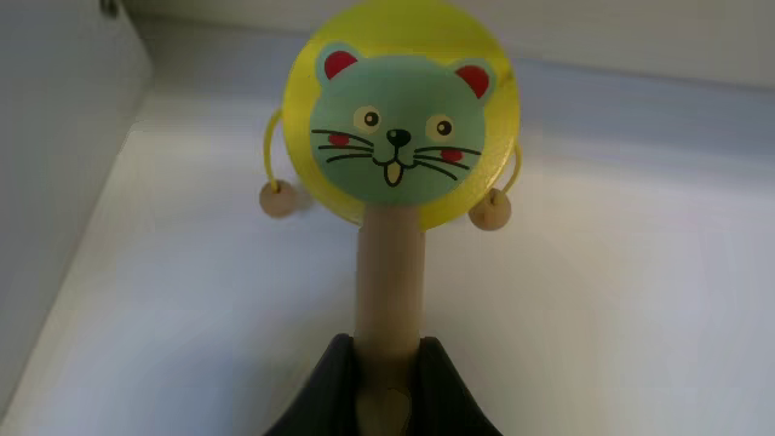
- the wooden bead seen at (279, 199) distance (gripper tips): 0.071 m
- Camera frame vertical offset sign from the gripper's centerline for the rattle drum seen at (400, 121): Up
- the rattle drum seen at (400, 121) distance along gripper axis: 0.024 m
